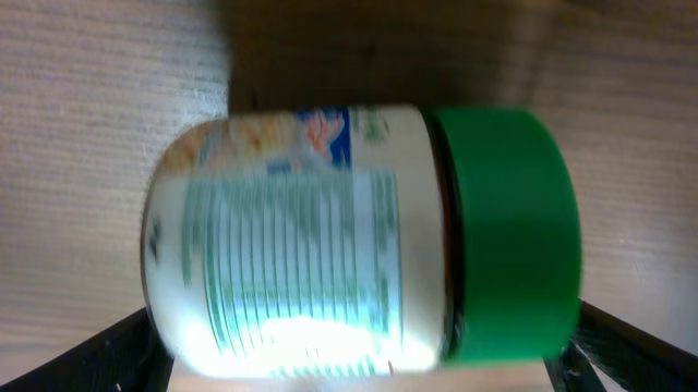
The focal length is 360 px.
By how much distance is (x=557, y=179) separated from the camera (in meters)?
0.07

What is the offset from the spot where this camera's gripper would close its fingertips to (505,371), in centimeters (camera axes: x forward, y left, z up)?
(10.8, -9.3, -6.8)

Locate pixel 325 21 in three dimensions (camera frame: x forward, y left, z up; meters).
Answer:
(0.096, 0.006, 0.047)

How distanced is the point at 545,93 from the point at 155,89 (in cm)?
11.9

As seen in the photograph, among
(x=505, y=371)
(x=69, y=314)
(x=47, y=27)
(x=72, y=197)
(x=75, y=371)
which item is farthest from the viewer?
(x=505, y=371)

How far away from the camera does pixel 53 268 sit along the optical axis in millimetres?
150

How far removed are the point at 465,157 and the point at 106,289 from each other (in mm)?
166

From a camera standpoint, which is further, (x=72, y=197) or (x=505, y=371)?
(x=505, y=371)

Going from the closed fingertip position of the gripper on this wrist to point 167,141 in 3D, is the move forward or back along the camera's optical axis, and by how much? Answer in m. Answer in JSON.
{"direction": "forward", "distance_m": 0.021}

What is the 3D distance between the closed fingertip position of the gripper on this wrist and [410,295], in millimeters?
37

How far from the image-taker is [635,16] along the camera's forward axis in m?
0.10

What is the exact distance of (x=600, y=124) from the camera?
0.11 metres

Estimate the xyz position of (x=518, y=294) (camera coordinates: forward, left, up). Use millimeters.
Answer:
(66, -32, -19)

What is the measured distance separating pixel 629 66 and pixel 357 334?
111 millimetres

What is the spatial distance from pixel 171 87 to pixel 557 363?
128 mm

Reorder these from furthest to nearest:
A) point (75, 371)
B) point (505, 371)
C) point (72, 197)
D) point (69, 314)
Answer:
1. point (505, 371)
2. point (69, 314)
3. point (72, 197)
4. point (75, 371)

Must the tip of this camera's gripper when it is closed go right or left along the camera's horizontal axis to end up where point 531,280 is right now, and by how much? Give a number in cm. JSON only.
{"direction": "right", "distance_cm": 3.5}

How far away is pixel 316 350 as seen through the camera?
0.07 m

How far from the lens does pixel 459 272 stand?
65mm

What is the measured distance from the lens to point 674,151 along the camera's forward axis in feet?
0.39

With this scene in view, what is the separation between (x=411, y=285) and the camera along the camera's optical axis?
0.210 feet

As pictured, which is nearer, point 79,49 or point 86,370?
point 86,370

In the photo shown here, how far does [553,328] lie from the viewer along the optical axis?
0.07 m

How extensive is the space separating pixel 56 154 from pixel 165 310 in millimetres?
89

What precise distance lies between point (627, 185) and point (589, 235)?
0.081ft

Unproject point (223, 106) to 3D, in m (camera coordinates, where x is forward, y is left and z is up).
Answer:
(0.109, 0.038, 0.027)

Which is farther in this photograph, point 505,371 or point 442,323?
point 505,371
